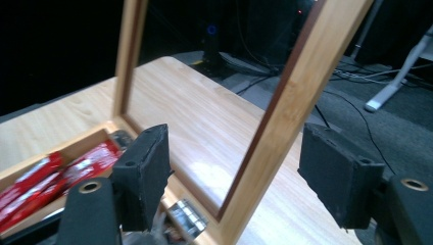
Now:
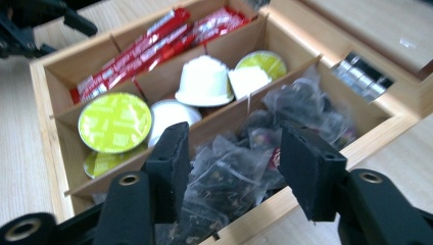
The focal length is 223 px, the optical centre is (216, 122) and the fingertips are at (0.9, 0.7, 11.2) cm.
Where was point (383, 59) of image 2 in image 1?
[199, 204]
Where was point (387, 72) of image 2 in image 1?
[202, 215]
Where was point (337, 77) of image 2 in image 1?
[173, 215]
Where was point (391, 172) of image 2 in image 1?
out of view
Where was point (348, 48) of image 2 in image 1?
[180, 191]
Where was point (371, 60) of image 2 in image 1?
[193, 204]
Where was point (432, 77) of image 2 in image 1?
[223, 220]
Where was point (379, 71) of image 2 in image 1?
[199, 212]
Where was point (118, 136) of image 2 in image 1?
out of view
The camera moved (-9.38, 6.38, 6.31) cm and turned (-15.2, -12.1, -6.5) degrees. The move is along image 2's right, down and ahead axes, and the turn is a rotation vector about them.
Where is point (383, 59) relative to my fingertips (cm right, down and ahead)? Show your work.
In image 1: (199, 204)
Lens distortion: small
Without the rotation = (199, 204) rotated by (15.2, 12.1, 6.5) degrees = (241, 142)
Parallax in x = 241 − 383 = -142 px
Pixels from centre = 241 − 216 = 25 px
Depth = (focal length × move right − pixels from centre × move ahead) / parallax = (223 × (-9.38) − 25 × 6.31) / (-142) = (-2091.74 − 157.75) / (-142) = -2249.49 / (-142) = 15.8 cm
Right of the camera ≈ 12.0 cm
Down from the camera ≈ -4.5 cm
From the fingertips = (right, down, depth) − fingertips = (12.0, -4.5, 15.8) − (0.9, 0.7, 11.2) = (11.1, -5.2, 4.6) cm
Between the fingers? no
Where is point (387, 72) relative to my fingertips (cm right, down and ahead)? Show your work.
In image 1: (202, 215)
Lens distortion: small
Without the rotation = (202, 215) rotated by (15.2, 12.1, 6.5) degrees = (242, 152)
Parallax in x = 242 − 387 = -145 px
Pixels from centre = 242 − 216 = 26 px
Depth = (focal length × move right − pixels from centre × move ahead) / parallax = (223 × (-9.38) − 26 × 6.31) / (-145) = (-2091.74 − 164.06) / (-145) = -2255.8 / (-145) = 15.6 cm
Right of the camera ≈ 12.2 cm
Down from the camera ≈ -3.5 cm
From the fingertips = (right, down, depth) − fingertips = (12.2, -3.5, 15.6) − (0.9, 0.7, 11.2) = (11.3, -4.2, 4.4) cm
Between the fingers? no
